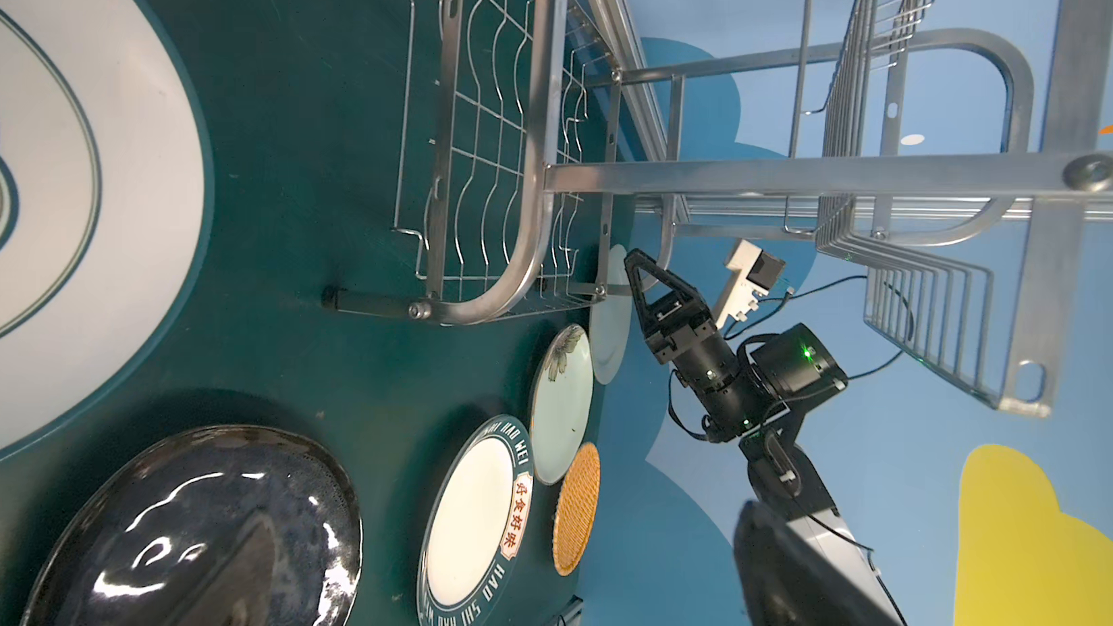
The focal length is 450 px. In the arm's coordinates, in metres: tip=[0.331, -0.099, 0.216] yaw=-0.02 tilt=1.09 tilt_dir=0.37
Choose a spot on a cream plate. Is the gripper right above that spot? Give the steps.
Cream plate: at (36, 140)
Going straight down, the gripper lands at: (117, 360)
Offset right in the image ≈ -0.015 m
Offset up in the image ≈ 0.083 m
Image right, in the arm's axes = (cos(yaw), sin(yaw)) = (cos(-0.02), sin(-0.02)) = (1.000, -0.020)
Image up, in the arm's axes = (-sin(yaw), cos(yaw)) = (0.020, 1.000)
Move = offset right × image right + offset up × image up = -0.015 × (1.000, -0.020) + 0.083 × (0.020, 1.000) = (-0.013, 0.083) m
Goal = tip + move = (0.331, -0.099) + (-0.013, 0.083) = (0.318, -0.016) m
Distance to move = √((-0.013)² + 0.083²) = 0.084 m
Lined up (within 0.02 m)? 0.084 ≥ 0.02, so no
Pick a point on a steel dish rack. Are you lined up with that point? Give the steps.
Steel dish rack: at (800, 188)
Going straight down, the gripper lands at: (117, 360)
Offset right in the image ≈ 0.153 m
Offset up in the image ≈ 0.064 m
Image right, in the arm's axes = (cos(yaw), sin(yaw)) = (cos(-0.02), sin(-0.02)) = (1.000, -0.020)
Image up, in the arm's axes = (-sin(yaw), cos(yaw)) = (0.020, 1.000)
Move = offset right × image right + offset up × image up = 0.153 × (1.000, -0.020) + 0.064 × (0.020, 1.000) = (0.154, 0.061) m
Goal = tip + move = (0.331, -0.099) + (0.154, 0.061) = (0.485, -0.038) m
Distance to move = √(0.154² + 0.061²) = 0.166 m
Lined up (within 0.02 m)? 0.166 ≥ 0.02, so no
